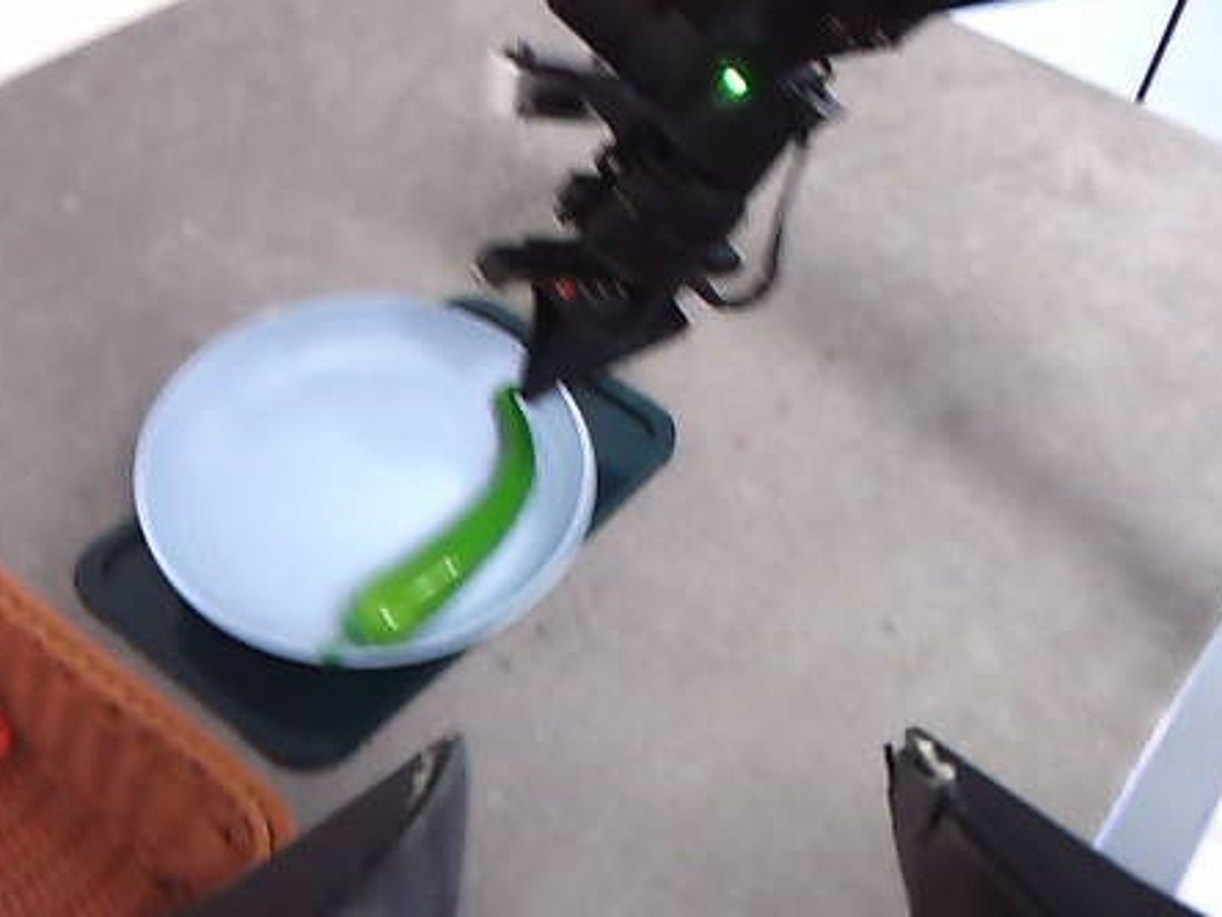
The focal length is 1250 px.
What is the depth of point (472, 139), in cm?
80.0
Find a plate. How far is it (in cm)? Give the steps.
Location: (323, 436)
Endpoints: (136, 480), (593, 480)
Span in pixels = 593 - 136 = 457 px
Real span ~ 21.1 cm
Distance from the camera = focal length * real span / span in pixels = 1250 * 21.1 / 457 = 57.7 cm
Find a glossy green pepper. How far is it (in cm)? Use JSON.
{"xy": [403, 596], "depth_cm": 55.5}
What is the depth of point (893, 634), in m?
0.596
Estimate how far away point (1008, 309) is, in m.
0.753
